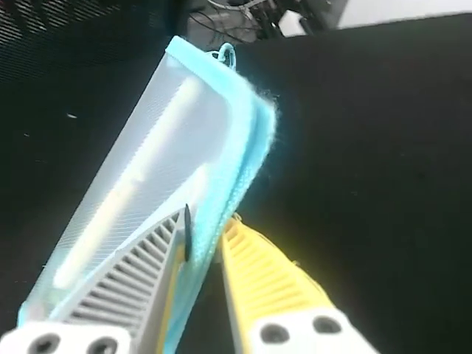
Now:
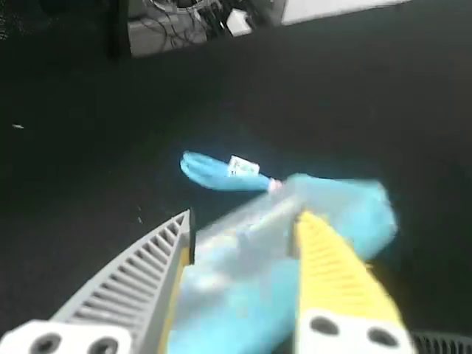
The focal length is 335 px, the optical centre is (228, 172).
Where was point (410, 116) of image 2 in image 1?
out of view
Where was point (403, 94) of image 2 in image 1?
out of view
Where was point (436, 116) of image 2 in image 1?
out of view
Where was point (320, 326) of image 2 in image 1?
on the gripper
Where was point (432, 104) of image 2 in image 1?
out of view
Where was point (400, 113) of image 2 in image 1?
out of view
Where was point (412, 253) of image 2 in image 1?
out of view
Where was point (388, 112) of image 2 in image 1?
out of view
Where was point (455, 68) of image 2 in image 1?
out of view
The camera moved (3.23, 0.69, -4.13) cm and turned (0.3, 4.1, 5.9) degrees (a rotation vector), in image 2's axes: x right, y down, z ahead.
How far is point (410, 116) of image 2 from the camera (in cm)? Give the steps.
Match in image 1: out of view, so can't triangulate
Depth by eye ≈ 40.0 cm
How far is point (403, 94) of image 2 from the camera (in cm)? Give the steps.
Match in image 1: out of view, so can't triangulate
Depth by eye ≈ 41.9 cm
